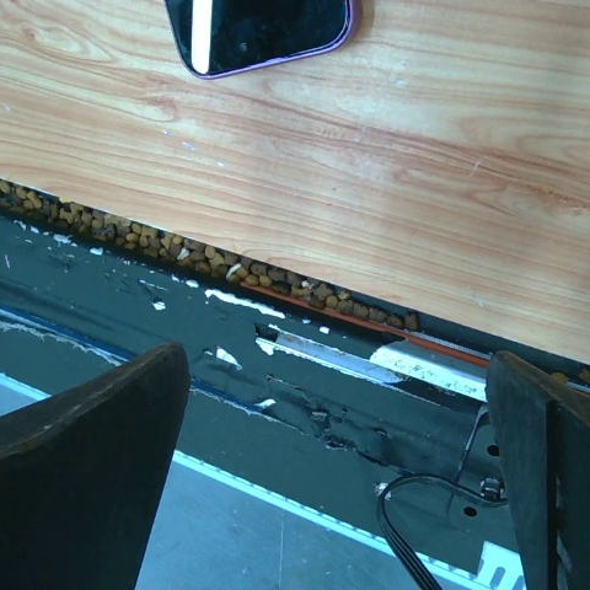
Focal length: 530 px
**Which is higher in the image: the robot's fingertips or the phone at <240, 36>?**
the phone at <240, 36>

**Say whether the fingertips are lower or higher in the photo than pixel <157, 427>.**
higher

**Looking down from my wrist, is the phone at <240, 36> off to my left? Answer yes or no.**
yes

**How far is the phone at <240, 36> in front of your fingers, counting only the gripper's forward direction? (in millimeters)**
104 mm

